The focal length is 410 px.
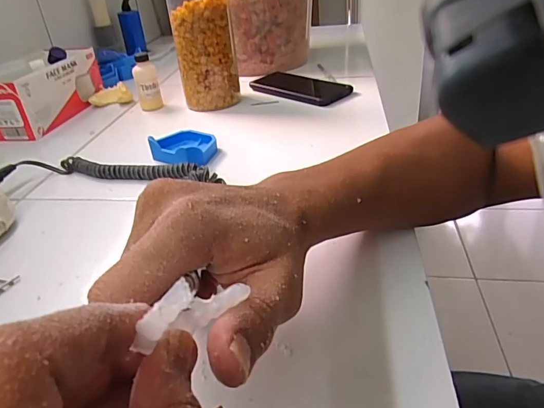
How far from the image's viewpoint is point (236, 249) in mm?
191

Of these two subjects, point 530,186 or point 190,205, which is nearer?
point 190,205

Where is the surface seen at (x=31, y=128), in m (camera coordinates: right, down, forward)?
(-0.341, -0.107, 0.570)

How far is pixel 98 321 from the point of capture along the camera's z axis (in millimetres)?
110

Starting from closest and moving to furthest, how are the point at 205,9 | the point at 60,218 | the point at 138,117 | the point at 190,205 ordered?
the point at 190,205 < the point at 60,218 < the point at 205,9 < the point at 138,117

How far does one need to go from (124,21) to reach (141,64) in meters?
0.421

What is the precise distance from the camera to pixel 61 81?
0.624 meters

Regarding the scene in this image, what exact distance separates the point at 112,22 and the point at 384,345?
2.940 ft

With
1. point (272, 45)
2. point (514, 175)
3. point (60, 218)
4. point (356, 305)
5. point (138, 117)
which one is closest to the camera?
point (356, 305)

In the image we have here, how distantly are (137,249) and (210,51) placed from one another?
1.515 ft

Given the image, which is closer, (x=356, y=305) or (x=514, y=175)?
(x=356, y=305)

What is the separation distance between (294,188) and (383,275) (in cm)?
10.6

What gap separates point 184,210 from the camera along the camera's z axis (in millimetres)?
184

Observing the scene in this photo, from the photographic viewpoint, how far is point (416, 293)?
29.2 cm

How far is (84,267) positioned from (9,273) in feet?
0.201

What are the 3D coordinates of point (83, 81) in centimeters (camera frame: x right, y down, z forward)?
(-31.6, -20.5, 67.6)

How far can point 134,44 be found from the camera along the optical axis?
981 mm

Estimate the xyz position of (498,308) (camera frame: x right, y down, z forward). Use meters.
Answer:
(0.722, 0.333, 1.368)

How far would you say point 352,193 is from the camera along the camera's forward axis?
0.893ft

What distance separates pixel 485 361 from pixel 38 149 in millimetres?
1354

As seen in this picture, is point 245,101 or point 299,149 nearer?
point 299,149

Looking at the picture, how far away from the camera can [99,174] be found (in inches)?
18.21

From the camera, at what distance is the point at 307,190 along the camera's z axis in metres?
0.261
